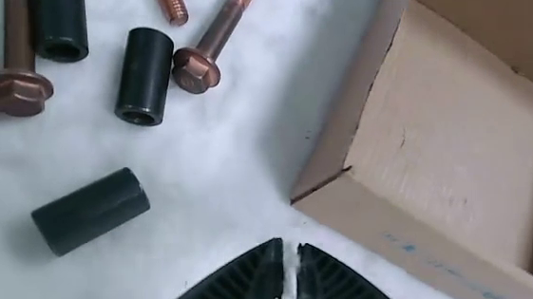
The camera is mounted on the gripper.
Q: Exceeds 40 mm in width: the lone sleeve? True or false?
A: False.
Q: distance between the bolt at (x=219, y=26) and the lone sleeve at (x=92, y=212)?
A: 91 mm.
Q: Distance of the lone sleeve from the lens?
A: 143 mm.
